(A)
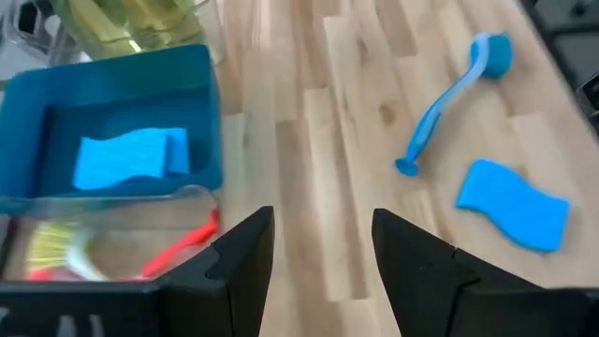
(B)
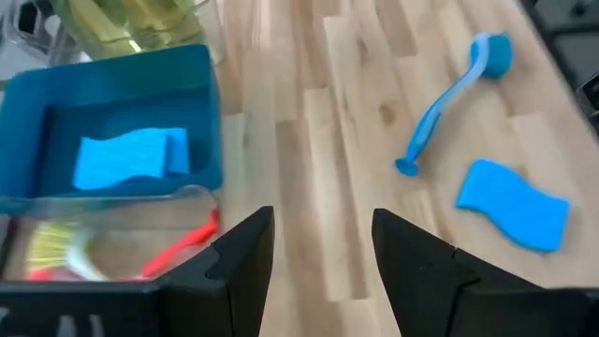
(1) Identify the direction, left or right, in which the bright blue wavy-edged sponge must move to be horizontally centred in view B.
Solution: left
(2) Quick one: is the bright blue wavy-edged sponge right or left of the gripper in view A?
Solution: right
